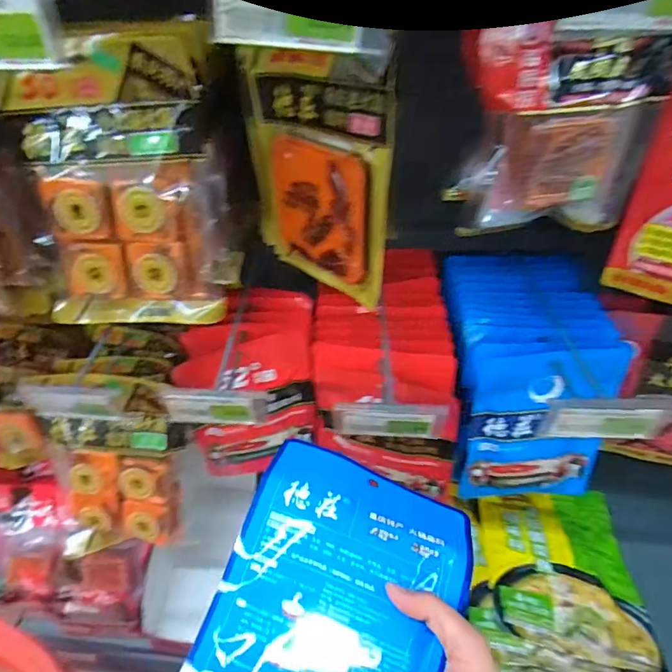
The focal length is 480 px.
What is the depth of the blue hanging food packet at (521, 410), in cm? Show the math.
Edges: (466, 393), (619, 393)
Physical size ~ 17.1 cm
Size in pixels = 619 - 466 = 153 px
Distance = focal length * physical size / size in pixels = 480 * 17.1 / 153 = 53.6 cm
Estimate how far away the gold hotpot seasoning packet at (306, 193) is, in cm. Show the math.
Edges: (334, 53), (321, 283)
Physical size ~ 20.5 cm
Size in pixels = sqrt((334 - 321)**2 + (283 - 53)**2) = 230 px
Distance = focal length * physical size / size in pixels = 480 * 20.5 / 230 = 42.8 cm
